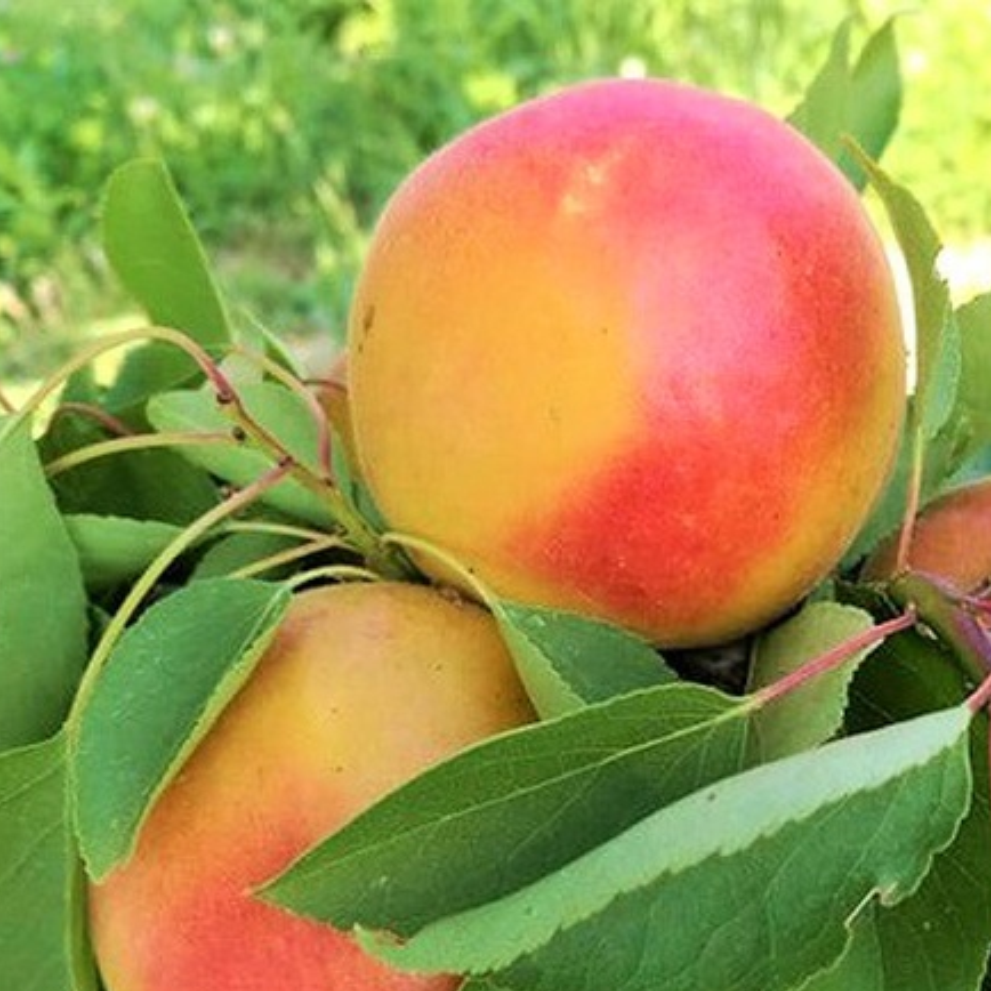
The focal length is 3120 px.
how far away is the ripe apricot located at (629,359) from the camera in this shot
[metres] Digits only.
0.302

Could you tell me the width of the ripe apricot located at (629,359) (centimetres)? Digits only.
5.4

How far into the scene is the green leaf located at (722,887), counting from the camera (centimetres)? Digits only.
28.0

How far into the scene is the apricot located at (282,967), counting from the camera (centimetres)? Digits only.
30.5

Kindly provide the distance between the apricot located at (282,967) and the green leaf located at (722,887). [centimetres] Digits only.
5.1

